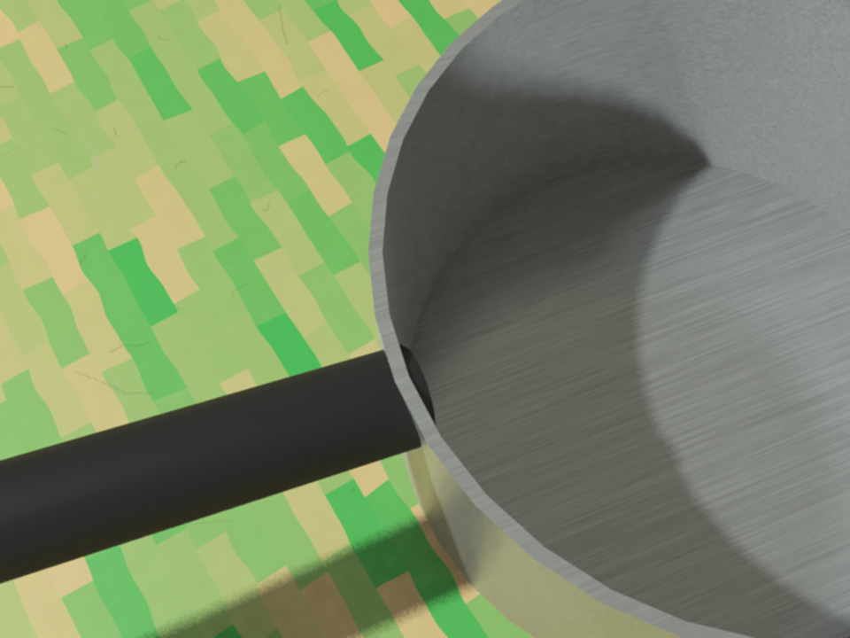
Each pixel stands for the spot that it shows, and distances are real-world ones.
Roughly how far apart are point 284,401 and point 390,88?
0.18 meters

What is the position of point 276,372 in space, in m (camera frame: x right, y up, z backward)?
(-0.044, -0.016, -0.308)

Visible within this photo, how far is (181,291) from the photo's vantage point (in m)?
0.32

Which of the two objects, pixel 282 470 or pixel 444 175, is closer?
pixel 282 470

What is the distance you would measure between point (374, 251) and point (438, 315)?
0.10m

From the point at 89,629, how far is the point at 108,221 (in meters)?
0.13

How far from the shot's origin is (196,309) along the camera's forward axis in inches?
12.46

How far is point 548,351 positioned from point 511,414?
0.02m

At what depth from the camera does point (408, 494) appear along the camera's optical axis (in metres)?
0.29

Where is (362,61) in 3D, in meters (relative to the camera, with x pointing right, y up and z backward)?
(-0.022, 0.089, -0.355)

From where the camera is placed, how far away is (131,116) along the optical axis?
0.35 metres

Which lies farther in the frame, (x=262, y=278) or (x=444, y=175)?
(x=262, y=278)

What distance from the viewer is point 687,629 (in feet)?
0.61

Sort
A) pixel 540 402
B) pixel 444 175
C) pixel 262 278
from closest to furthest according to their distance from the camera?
pixel 444 175
pixel 540 402
pixel 262 278

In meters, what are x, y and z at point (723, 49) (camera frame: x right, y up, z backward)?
(0.083, 0.075, -0.284)

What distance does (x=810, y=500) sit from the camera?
28.6 cm

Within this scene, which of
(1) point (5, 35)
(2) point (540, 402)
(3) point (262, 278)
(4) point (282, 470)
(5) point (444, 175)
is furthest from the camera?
(1) point (5, 35)

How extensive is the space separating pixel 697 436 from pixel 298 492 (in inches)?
4.53

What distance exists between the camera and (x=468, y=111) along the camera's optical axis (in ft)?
0.86

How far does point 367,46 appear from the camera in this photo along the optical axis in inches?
14.06

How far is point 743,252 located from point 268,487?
0.601 feet

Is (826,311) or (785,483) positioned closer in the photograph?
(785,483)

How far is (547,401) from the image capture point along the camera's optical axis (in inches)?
11.77
